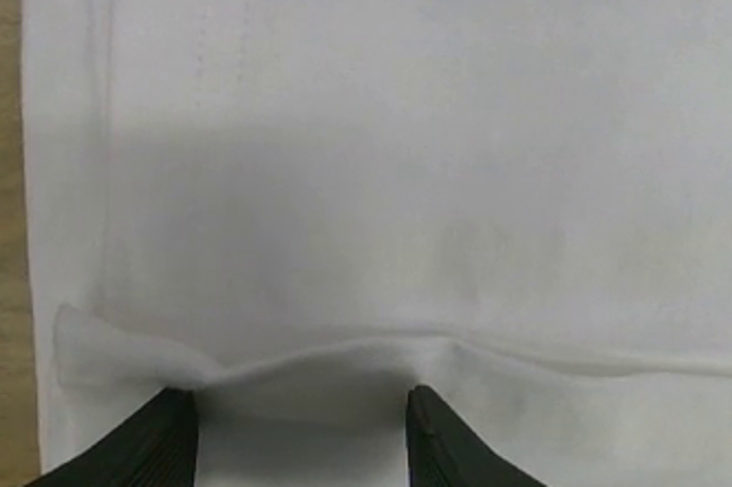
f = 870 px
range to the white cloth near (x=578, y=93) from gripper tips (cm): 6.9
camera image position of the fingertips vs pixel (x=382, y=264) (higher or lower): lower
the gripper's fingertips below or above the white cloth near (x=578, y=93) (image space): below
